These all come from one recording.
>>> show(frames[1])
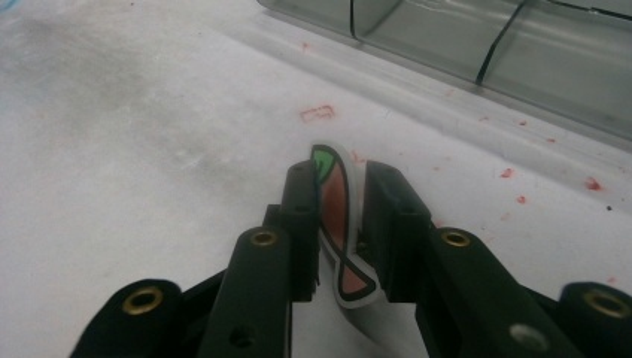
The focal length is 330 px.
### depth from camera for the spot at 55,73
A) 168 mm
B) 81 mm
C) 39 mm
A

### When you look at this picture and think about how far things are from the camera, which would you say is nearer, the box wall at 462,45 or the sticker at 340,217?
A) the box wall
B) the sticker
B

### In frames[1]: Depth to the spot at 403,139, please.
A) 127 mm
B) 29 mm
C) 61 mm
A

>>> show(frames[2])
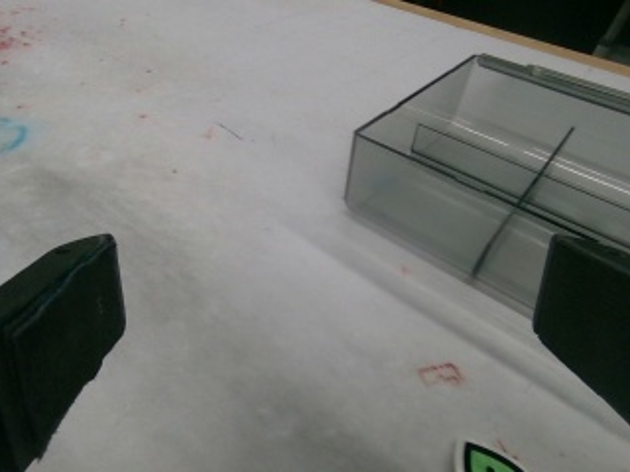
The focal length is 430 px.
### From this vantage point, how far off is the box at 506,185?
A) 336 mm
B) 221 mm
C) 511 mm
B

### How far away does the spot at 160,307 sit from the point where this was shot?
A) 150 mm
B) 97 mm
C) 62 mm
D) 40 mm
A

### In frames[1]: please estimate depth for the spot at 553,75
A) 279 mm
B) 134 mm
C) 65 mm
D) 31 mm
B

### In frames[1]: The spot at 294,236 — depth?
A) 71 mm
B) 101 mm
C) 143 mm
A

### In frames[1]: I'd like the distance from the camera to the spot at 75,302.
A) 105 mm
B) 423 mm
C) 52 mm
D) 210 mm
A

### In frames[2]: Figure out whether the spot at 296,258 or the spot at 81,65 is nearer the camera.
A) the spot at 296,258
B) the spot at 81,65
A

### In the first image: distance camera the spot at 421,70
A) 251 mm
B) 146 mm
B

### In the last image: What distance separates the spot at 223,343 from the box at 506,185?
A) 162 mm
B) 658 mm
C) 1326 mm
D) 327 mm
A

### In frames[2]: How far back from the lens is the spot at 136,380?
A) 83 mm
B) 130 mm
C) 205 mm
B

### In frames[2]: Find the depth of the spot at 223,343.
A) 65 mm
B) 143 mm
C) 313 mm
B

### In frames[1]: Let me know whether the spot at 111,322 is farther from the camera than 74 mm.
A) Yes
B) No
B

